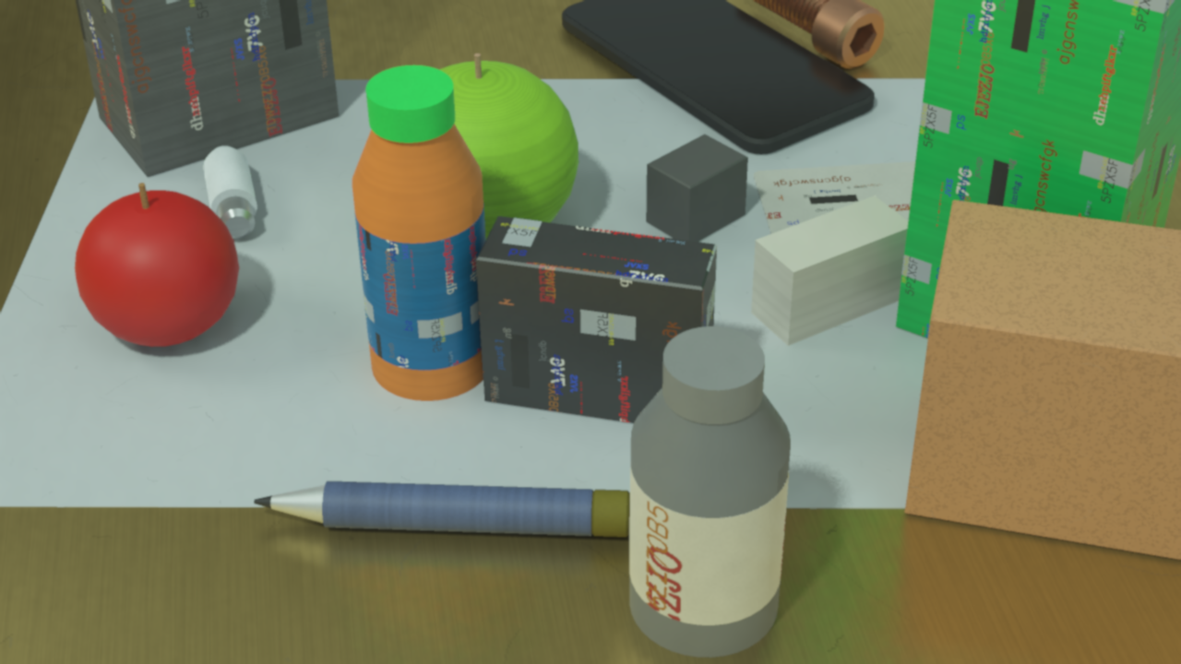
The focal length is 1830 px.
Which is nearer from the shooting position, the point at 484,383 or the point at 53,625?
the point at 53,625

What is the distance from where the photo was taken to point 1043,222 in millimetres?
621

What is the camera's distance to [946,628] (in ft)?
1.94

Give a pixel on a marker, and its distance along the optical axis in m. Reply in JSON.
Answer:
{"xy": [459, 507], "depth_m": 0.618}

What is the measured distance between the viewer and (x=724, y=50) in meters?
0.87

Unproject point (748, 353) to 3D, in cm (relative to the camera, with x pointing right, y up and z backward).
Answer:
(4.7, -0.6, -54.0)

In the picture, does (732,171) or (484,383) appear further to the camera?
(732,171)

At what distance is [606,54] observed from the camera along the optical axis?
2.889 feet

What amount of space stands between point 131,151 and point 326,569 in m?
0.28

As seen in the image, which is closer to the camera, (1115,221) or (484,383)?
(1115,221)

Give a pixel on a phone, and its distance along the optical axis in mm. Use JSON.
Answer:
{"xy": [722, 68], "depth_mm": 858}

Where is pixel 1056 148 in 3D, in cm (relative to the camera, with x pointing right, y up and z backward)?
(16.1, 6.4, -63.1)

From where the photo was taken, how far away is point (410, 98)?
0.62 m

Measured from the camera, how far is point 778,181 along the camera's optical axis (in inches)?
31.35

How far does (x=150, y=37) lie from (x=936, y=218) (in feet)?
1.10

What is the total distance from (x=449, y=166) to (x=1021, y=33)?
199mm

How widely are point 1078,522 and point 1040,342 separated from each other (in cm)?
7.6

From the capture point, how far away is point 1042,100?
62.5 cm

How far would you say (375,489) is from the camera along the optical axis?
2.041 feet
